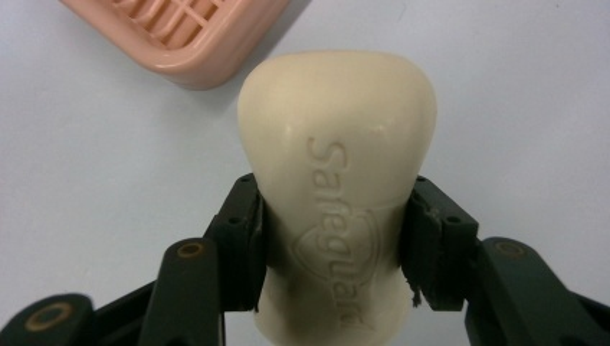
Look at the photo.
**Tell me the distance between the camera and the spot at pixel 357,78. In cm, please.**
7.2 cm.

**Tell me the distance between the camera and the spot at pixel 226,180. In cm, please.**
14.8 cm.

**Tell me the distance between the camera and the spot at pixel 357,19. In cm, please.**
13.8 cm.

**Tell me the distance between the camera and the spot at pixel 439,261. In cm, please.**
7.1 cm.

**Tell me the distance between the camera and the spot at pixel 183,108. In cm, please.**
14.3 cm.

